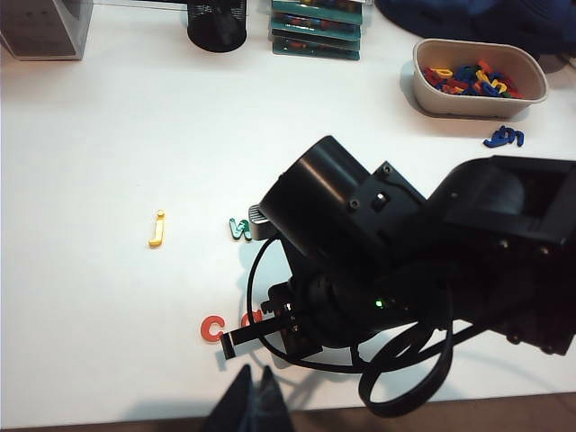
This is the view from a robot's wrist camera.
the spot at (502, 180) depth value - 16.5 cm
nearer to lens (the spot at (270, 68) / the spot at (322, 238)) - the spot at (322, 238)
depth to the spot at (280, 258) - 43.2 cm
